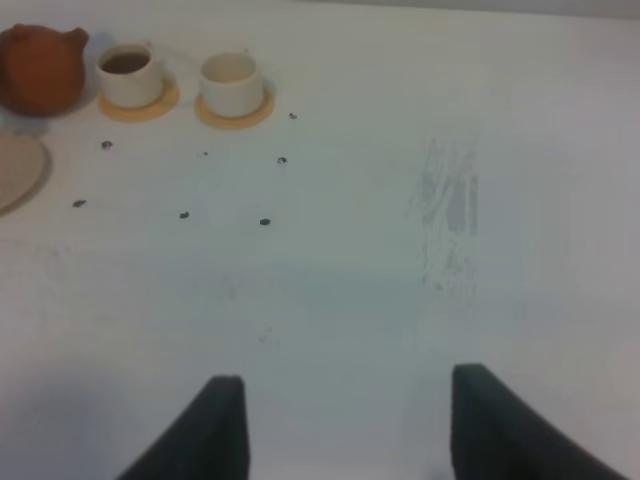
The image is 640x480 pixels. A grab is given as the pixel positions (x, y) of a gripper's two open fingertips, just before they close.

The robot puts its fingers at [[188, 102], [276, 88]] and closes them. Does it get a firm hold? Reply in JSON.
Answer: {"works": true}

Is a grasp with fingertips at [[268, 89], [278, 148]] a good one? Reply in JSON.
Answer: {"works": false, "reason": "finger_hits_object"}

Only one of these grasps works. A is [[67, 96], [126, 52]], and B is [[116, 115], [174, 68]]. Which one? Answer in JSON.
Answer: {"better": "B", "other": "misses"}

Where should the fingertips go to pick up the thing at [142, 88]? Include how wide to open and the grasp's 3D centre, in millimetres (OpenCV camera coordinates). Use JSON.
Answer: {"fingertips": [[96, 106], [168, 67]], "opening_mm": 81, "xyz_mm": [-171, -147, 564]}

